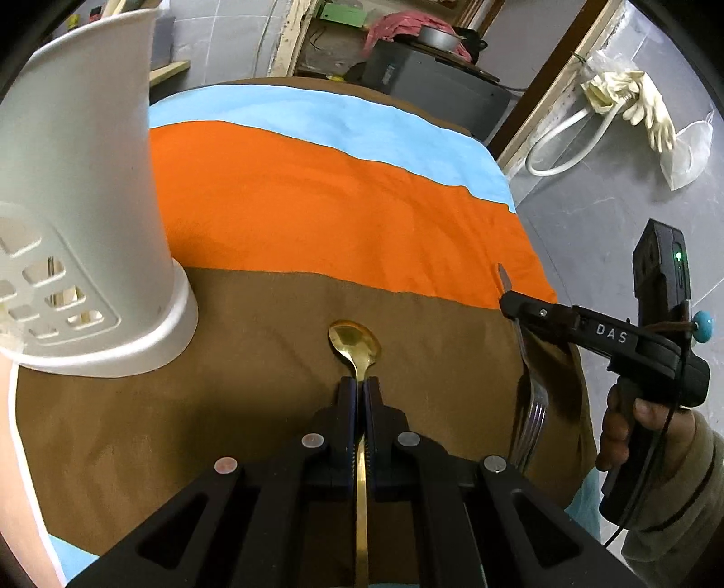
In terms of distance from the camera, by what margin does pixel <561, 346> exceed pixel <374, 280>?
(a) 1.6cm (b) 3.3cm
b

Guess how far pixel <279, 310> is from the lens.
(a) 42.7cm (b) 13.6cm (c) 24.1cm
b

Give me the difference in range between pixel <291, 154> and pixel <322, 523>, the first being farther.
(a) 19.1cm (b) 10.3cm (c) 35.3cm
b

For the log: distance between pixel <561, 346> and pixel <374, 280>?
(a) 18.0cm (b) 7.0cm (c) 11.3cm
a

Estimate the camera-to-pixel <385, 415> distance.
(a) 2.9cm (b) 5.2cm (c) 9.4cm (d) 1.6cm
c

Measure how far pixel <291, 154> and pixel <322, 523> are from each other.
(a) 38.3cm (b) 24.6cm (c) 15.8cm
b

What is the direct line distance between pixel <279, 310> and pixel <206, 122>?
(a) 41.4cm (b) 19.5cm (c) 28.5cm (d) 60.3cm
b

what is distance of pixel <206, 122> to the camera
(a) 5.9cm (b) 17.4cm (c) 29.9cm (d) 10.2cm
b

